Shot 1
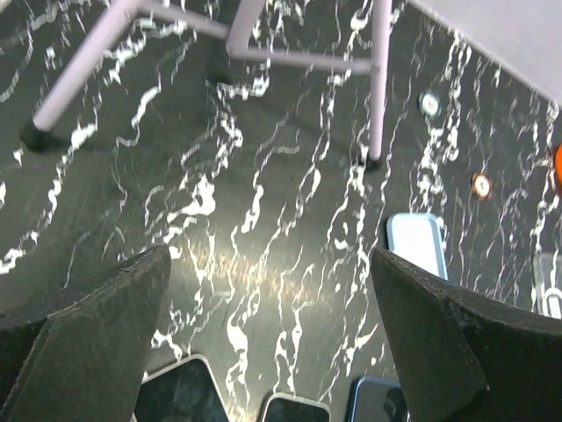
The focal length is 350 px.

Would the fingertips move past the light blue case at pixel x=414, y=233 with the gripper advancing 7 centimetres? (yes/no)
no
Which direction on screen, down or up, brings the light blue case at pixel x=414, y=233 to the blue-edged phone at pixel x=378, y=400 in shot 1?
down
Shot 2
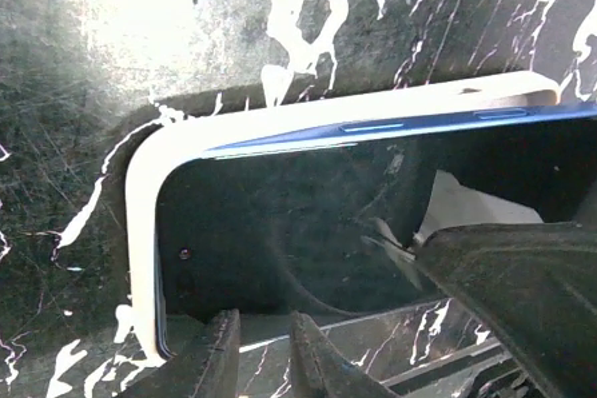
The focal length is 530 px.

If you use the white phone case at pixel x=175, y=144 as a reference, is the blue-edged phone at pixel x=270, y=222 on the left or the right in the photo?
right
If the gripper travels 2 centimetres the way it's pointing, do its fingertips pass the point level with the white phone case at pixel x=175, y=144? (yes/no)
yes
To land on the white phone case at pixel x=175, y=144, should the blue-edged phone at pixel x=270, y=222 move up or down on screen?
up
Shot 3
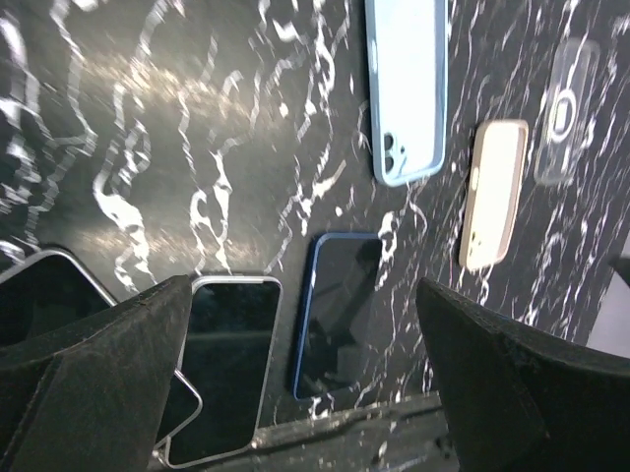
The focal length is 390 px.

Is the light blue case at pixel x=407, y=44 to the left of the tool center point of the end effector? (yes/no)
no
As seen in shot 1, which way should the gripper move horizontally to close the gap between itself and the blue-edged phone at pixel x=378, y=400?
right
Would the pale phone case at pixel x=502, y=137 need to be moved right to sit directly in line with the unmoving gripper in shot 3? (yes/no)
no
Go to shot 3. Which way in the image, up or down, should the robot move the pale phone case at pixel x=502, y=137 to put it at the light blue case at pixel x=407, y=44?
up
